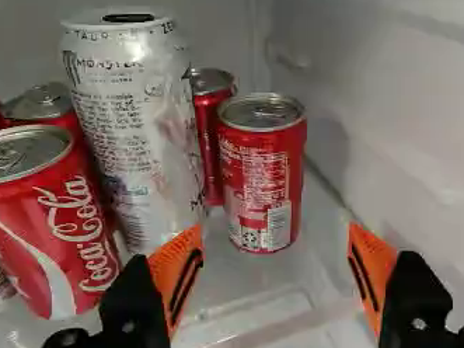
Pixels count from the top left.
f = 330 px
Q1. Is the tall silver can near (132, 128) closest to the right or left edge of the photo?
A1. left

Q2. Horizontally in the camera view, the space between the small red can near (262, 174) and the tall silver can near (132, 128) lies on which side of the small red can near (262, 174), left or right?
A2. left

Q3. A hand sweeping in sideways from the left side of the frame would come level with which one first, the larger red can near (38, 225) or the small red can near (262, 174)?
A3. the larger red can

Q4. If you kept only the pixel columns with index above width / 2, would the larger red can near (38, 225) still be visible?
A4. no

